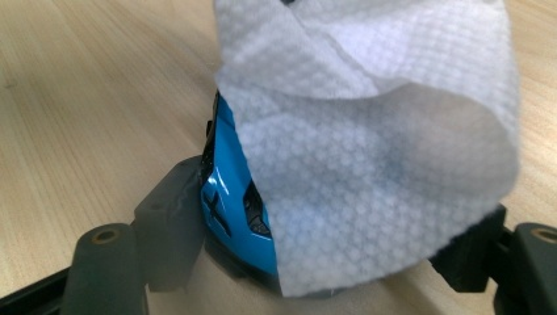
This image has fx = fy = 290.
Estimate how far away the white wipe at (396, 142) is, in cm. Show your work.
Real span ≈ 6.8 cm
Edges: (243, 148), (516, 139)
Apparent span = √((516 − 243)² + (148 − 139)²) = 273 px
Distance from the camera = focal length × real span ÷ apparent span = 290 × 6.8 ÷ 273 = 7.2 cm
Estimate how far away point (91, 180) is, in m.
0.113
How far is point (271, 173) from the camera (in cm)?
8.3
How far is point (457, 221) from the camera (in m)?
0.063
